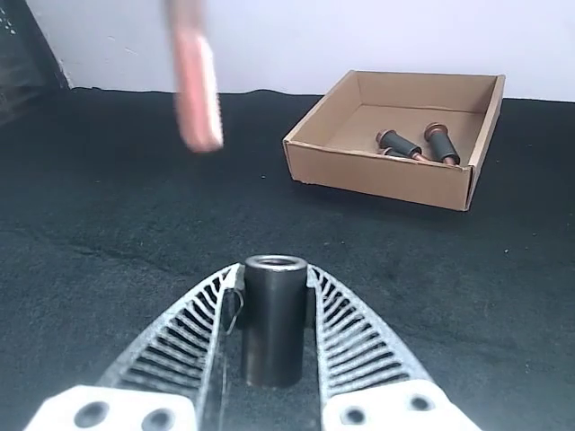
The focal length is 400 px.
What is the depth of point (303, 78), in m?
0.495
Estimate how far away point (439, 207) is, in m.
0.309
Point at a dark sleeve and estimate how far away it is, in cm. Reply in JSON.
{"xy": [274, 320], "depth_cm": 12.1}
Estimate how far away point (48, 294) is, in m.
0.306
